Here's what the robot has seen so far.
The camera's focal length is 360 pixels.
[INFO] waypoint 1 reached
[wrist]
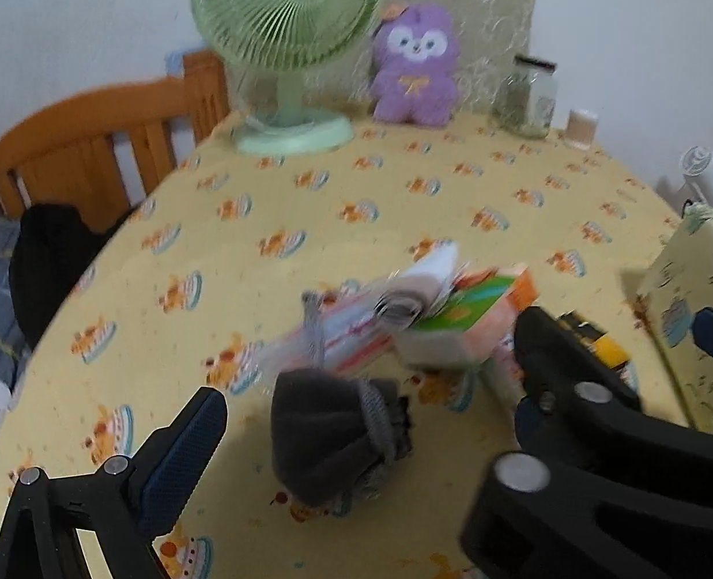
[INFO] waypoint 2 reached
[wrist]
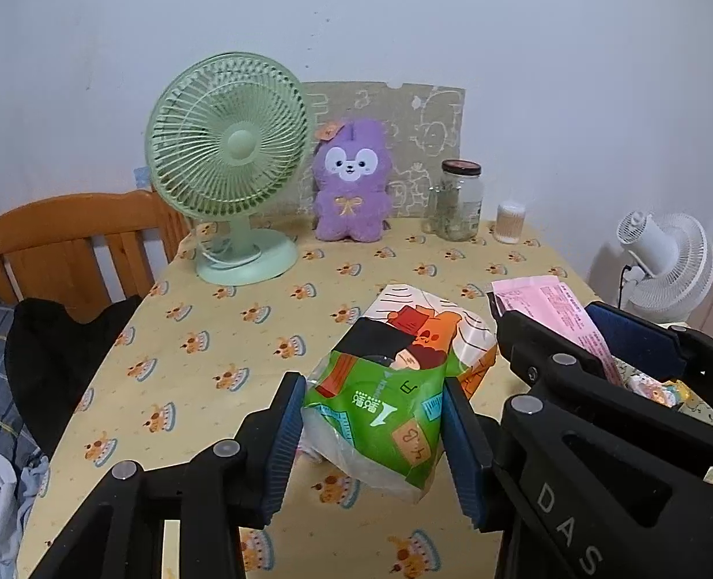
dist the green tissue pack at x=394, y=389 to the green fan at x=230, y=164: 14.0 inches
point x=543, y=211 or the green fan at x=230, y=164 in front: The green fan at x=230, y=164
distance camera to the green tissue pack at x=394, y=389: 4.4 inches
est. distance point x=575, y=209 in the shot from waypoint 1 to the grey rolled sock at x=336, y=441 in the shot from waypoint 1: 13.8 inches
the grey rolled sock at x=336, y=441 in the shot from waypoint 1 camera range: 4.9 inches
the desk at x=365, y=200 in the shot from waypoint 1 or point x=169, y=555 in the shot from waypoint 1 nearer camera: Point x=169, y=555 in the shot from waypoint 1
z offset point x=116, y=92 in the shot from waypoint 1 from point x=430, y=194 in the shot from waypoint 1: 6.9 inches
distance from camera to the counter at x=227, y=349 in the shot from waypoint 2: 15.3 inches
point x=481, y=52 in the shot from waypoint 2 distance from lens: 21.5 inches
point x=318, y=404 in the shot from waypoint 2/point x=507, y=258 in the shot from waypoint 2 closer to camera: Point x=318, y=404 in the shot from waypoint 2
